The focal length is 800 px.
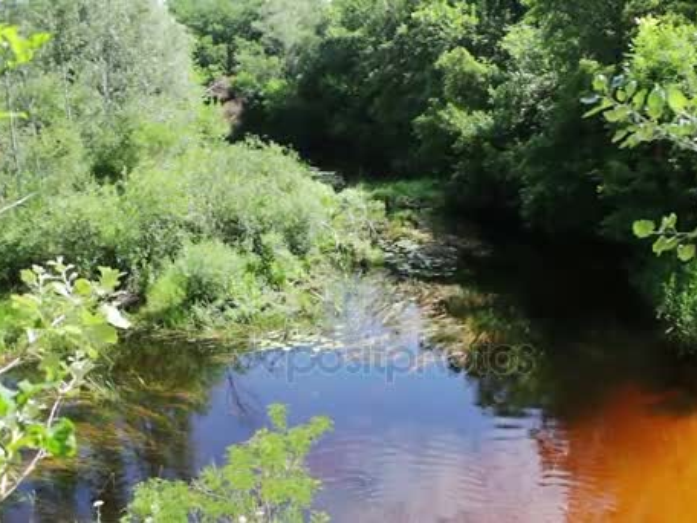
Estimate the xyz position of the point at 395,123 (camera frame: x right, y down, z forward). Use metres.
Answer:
(1.82, -5.39, 31.26)

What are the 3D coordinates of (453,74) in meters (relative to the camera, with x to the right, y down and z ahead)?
(3.15, -5.63, 24.06)

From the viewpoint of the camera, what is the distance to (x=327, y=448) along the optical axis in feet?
32.3

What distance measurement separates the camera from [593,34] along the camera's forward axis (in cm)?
1602

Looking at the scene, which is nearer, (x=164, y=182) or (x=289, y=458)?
(x=289, y=458)

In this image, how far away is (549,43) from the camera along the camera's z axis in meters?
18.2

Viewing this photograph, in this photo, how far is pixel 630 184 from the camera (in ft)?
44.5

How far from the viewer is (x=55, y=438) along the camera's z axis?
1.43 meters

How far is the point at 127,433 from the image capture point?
34.6ft

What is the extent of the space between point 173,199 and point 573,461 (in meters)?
9.55

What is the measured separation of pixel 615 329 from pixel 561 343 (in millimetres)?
1218

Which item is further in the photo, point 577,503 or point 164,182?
point 164,182

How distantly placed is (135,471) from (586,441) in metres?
5.42

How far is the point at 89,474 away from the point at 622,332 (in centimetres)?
885

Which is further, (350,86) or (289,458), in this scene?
(350,86)

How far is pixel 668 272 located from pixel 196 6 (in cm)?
4671

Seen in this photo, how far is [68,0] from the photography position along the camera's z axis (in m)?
20.3

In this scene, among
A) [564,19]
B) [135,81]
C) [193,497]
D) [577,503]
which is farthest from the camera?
[135,81]

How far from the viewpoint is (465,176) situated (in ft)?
75.5

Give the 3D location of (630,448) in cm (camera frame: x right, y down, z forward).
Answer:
(334, 222, 939)

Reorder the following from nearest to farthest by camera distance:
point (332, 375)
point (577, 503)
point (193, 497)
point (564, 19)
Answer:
point (193, 497) → point (577, 503) → point (332, 375) → point (564, 19)

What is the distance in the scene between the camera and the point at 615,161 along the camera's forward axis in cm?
1394

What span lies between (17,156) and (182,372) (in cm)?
783
